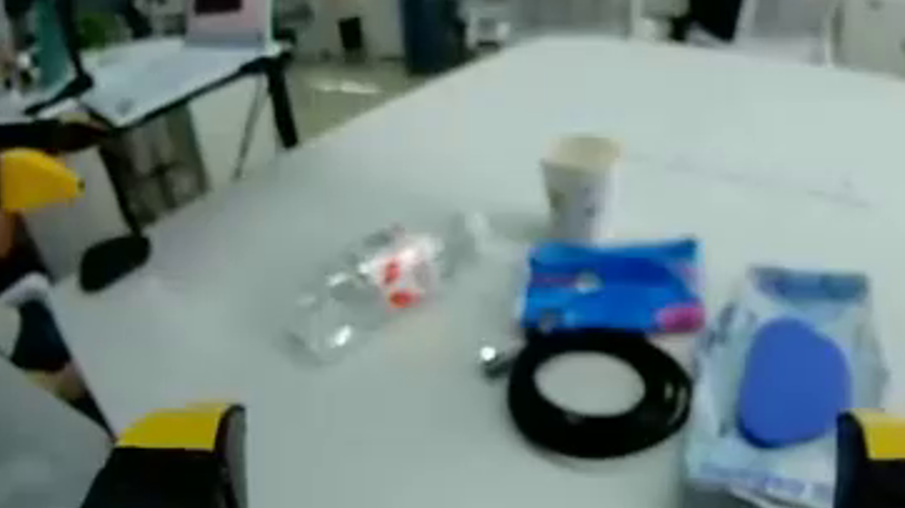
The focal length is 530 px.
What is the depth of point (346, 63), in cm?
461.8
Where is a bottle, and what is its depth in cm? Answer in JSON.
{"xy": [396, 269], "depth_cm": 37.4}
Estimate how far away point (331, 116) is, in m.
3.327
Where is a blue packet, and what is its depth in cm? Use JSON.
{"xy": [641, 289], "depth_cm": 37.9}
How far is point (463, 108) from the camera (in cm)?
81.7
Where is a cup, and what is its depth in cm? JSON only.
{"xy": [581, 163], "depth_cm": 46.2}
